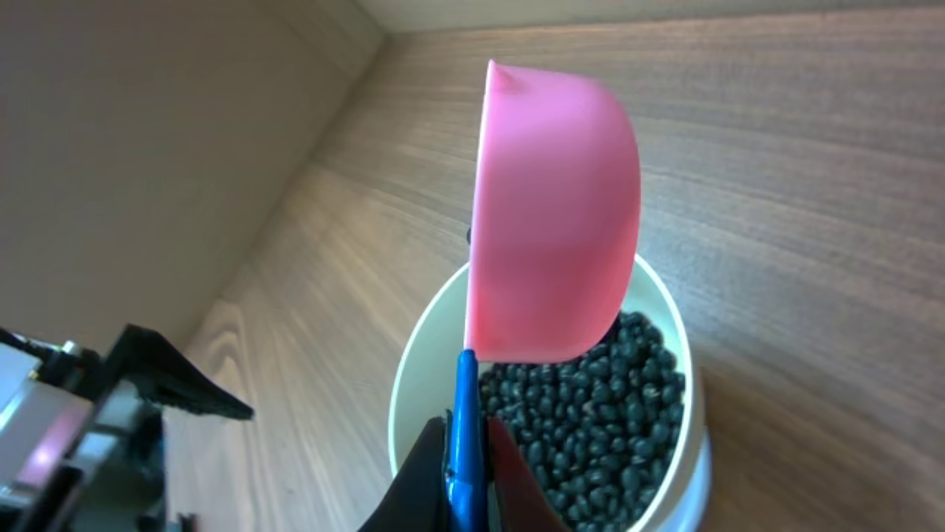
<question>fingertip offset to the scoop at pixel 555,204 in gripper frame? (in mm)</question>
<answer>18 mm to the right, 42 mm up and 23 mm forward to reach the scoop at pixel 555,204.</answer>
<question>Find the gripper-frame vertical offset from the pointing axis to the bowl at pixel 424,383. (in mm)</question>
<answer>For the arm to point straight at the bowl at pixel 424,383, its up/down shift in gripper coordinates is 113 mm down.</answer>
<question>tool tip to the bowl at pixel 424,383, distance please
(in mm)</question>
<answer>approx 198 mm</answer>
